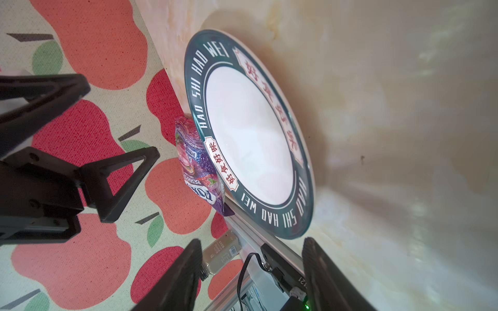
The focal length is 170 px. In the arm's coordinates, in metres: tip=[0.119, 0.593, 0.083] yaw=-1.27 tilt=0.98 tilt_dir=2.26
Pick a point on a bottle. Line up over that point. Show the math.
Bottle: at (220, 253)
Where the gripper would land: (305, 200)
Error right in the image ≈ -0.113 m
Error up in the image ≈ -0.329 m
Image right, in the arm's axes = (cos(yaw), sin(yaw)) = (cos(-1.27), sin(-1.27)) = (0.296, -0.955)
Image up, in the arm's axes = (-sin(yaw), cos(yaw)) = (0.955, 0.296)
Move = error right · image right + error up · image up = -0.113 · (0.296, -0.955) + (-0.329) · (0.955, 0.296) = (-0.348, 0.011) m
Goal = tip + move = (0.119, 0.593) + (-0.348, 0.011) = (-0.229, 0.604) m
Distance to move = √((-0.348)² + 0.011²) = 0.348 m
Lined up to begin with (within 0.02 m)? 0.348 ≥ 0.02, so no
